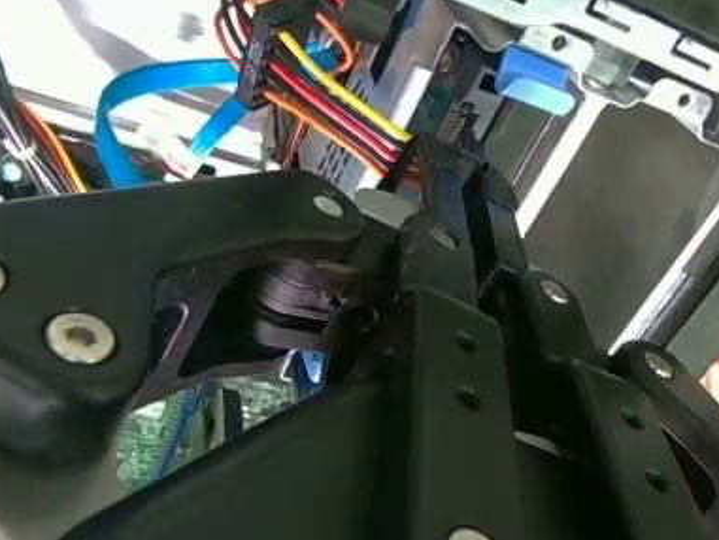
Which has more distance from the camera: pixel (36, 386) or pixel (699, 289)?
pixel (699, 289)
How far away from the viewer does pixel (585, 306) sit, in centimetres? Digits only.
24.7
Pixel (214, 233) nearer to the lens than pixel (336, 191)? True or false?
True
